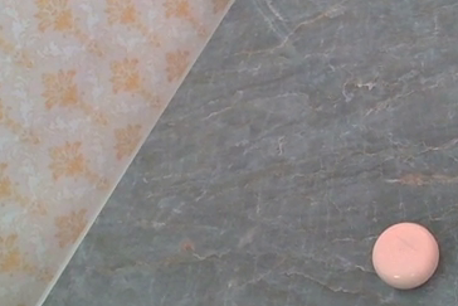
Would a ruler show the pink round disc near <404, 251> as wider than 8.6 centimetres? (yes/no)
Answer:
no
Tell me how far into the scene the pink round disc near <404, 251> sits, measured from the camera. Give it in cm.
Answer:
35.7
